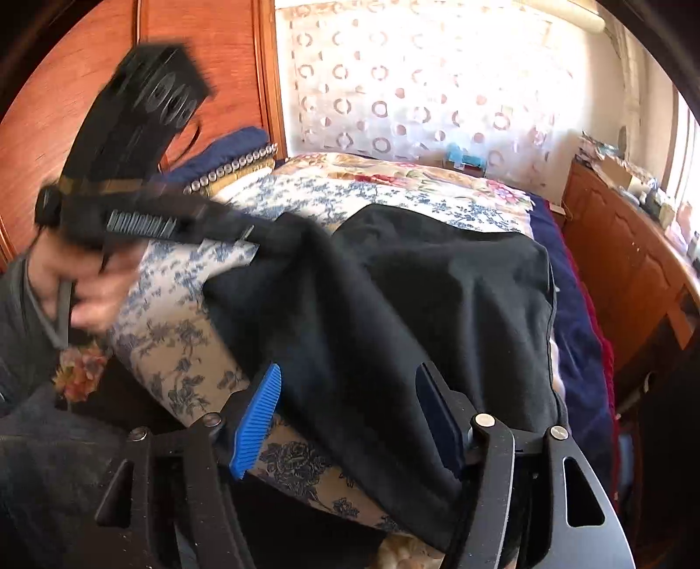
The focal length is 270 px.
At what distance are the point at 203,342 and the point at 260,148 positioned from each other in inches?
18.60

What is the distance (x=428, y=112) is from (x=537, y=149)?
0.853 meters

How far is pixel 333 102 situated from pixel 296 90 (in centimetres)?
36.7

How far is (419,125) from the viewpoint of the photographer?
1.721 metres

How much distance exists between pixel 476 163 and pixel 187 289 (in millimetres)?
1992

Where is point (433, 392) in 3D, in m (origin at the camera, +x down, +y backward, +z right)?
(0.034, -0.092, 0.030)

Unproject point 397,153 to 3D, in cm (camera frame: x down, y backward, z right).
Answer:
(-114.4, -193.6, 36.9)

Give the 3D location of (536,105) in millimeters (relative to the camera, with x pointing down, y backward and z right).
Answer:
(-1348, -1215, 1303)

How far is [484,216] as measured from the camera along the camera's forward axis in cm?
41.3

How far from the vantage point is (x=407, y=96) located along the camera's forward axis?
1.587 meters

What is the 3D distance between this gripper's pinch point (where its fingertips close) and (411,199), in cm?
39.9

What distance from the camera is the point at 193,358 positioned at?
9.25 inches

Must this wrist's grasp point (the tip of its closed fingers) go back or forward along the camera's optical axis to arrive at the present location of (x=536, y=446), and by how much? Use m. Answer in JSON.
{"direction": "back", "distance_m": 0.069}

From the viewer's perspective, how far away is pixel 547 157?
1.428 metres

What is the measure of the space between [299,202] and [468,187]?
104.3 cm

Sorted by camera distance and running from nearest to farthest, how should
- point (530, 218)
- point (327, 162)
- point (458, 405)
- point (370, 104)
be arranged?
1. point (458, 405)
2. point (530, 218)
3. point (327, 162)
4. point (370, 104)

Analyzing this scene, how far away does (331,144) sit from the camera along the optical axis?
2.073 meters

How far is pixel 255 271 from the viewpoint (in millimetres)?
174

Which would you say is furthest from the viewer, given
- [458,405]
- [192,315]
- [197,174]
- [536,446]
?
[197,174]

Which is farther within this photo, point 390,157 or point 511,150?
point 390,157

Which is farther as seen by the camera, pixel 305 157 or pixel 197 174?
pixel 305 157

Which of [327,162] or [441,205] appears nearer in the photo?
[441,205]

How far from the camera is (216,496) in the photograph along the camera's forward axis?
0.044 meters

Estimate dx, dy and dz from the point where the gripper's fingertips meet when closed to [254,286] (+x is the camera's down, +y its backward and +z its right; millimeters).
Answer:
(-44, -43, -64)

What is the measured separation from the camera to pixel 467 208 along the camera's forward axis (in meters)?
0.430

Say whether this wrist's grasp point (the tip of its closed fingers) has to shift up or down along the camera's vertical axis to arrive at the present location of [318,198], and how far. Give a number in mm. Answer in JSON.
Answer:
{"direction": "up", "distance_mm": 214}

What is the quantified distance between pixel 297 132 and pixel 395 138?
2.889 ft
